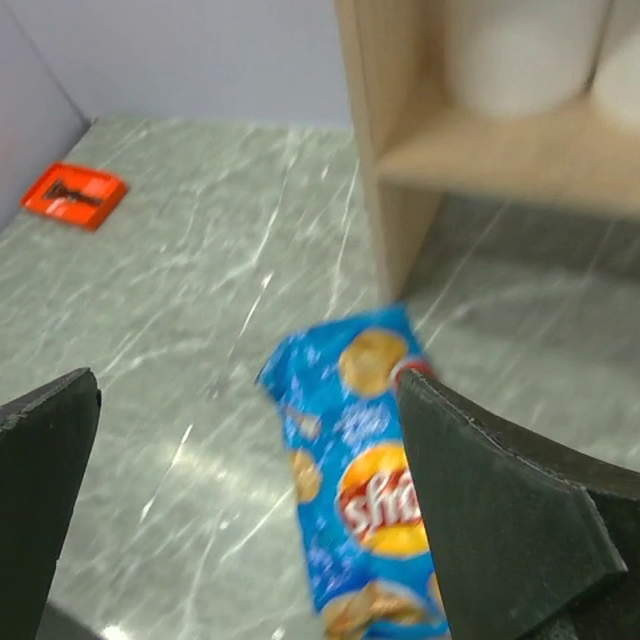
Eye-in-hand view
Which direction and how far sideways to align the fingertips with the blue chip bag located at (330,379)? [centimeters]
Right: 6.8cm.
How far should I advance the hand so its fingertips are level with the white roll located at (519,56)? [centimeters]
29.4cm.
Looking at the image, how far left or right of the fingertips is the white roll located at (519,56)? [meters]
Right: 0.181m.
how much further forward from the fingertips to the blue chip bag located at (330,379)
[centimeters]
20.4cm.
